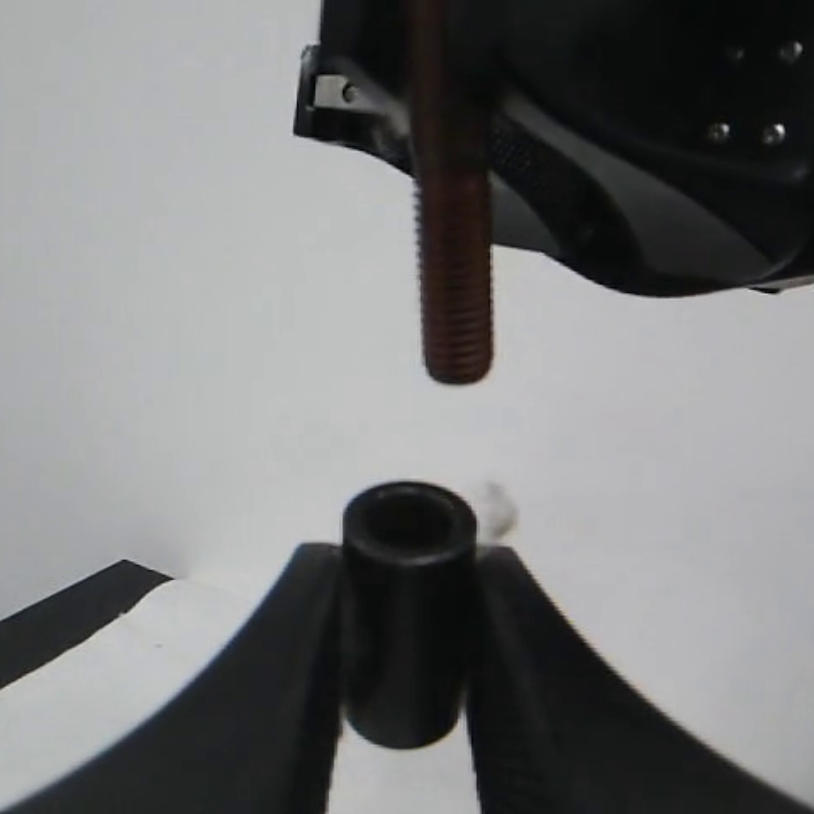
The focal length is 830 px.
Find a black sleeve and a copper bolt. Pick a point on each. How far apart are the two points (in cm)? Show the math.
Black sleeve: at (411, 645), depth: about 10.6 cm
Copper bolt: at (453, 255), depth: about 11.2 cm
Difference in the image plane: about 5.0 cm
Depth difference = 11.2 - 10.6 = 0.6 cm
Straight-line distance = sqrt(difference in the image plane^2 + depth difference^2) = sqrt(5.0^2 + 0.6^2) = 5.0 cm
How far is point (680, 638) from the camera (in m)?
0.652
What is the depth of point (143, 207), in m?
0.734
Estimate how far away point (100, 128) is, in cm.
72.6
